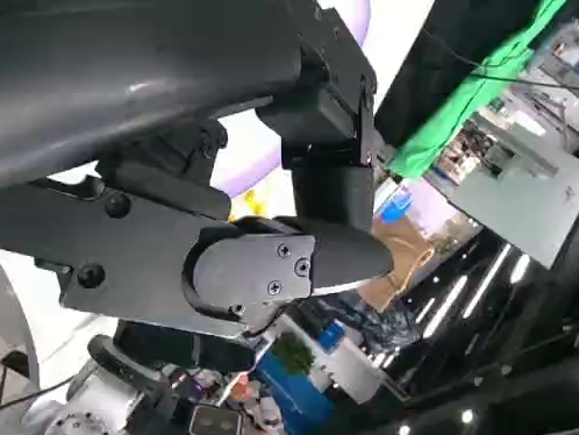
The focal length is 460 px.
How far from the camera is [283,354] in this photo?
525.1 centimetres

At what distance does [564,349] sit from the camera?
10.382ft

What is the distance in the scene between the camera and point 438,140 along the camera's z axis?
0.989m

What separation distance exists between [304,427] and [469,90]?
508.8cm

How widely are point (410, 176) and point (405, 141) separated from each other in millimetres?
90

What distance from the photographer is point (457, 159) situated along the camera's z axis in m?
6.657

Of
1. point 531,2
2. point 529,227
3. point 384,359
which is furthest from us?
point 384,359

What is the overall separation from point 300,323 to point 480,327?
194.9 centimetres

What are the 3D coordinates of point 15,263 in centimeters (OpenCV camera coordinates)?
(-15.5, 2.6, 26.5)

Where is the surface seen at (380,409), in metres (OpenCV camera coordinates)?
(0.957, 2.023, 4.795)

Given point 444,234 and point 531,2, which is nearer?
point 531,2

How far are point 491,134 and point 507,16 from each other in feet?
2.653

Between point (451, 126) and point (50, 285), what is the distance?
85.7 cm

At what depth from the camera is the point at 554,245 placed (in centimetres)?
129.1

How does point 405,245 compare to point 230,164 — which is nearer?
point 230,164

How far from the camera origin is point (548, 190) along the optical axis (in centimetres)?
139.3

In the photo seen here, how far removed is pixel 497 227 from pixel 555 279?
299.0 cm

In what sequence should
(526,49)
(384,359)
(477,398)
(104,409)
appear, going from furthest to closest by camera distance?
(384,359)
(477,398)
(526,49)
(104,409)

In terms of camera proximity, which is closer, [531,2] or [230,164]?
[230,164]

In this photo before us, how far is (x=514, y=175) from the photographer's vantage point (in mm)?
1428

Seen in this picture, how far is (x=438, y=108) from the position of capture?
36.57 inches

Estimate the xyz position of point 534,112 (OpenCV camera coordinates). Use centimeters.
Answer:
(277.4, -119.9, 502.7)

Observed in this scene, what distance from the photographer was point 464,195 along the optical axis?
1.390 meters
